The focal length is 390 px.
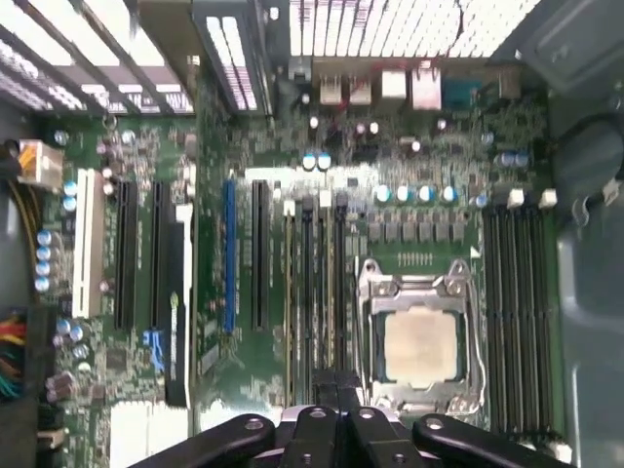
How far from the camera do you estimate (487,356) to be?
234 millimetres

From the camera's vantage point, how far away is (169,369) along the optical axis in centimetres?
16.3

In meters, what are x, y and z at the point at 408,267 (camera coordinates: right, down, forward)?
(0.059, 0.018, 0.237)

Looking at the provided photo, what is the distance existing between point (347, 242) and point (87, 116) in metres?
0.181

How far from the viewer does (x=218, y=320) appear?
0.670 feet

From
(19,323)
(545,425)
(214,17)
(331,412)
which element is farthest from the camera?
(545,425)

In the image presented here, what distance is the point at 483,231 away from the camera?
0.241 meters

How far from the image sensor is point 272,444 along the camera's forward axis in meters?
0.105

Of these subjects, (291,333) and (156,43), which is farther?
(291,333)

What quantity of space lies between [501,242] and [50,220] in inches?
10.94

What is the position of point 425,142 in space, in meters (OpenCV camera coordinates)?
(0.072, -0.061, 0.245)

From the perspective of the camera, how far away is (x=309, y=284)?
234 mm

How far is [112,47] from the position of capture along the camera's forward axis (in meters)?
0.169

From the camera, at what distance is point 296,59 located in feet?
0.695

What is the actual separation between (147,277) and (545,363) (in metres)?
0.247

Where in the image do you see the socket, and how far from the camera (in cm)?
(422,343), 22.7 cm

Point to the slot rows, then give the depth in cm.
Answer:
[310,292], 23.4 cm

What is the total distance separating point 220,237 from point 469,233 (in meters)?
0.151

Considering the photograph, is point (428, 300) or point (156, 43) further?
point (428, 300)
